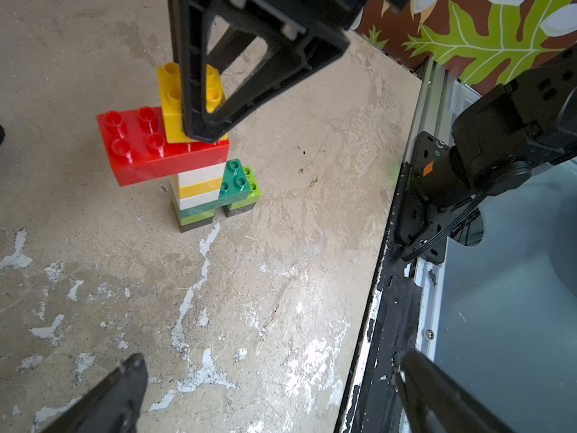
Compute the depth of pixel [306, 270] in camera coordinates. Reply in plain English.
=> The depth is 29.1 cm.
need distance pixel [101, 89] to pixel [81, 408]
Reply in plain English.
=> My estimate is 31.8 cm.
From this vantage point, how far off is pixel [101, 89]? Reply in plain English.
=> 28.3 cm or so.
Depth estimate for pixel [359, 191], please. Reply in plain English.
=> 35.8 cm.
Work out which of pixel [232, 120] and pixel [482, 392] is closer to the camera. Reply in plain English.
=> That's pixel [232, 120].
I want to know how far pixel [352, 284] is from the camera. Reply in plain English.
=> Approximately 30.4 cm.
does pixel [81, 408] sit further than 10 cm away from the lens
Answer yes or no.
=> no
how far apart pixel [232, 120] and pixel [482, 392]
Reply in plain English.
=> 38.7 cm or so.
